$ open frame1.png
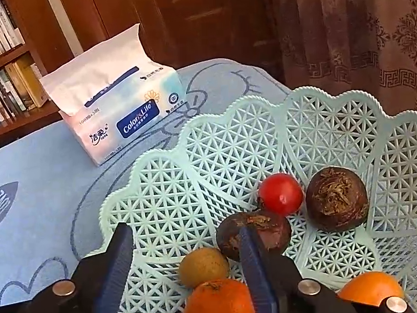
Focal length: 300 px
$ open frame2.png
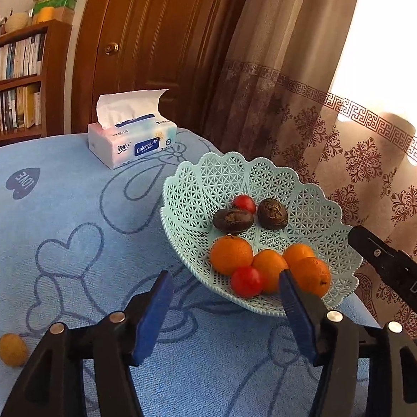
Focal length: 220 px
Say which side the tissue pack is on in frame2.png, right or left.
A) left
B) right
A
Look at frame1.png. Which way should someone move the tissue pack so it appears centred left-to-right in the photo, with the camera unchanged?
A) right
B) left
A
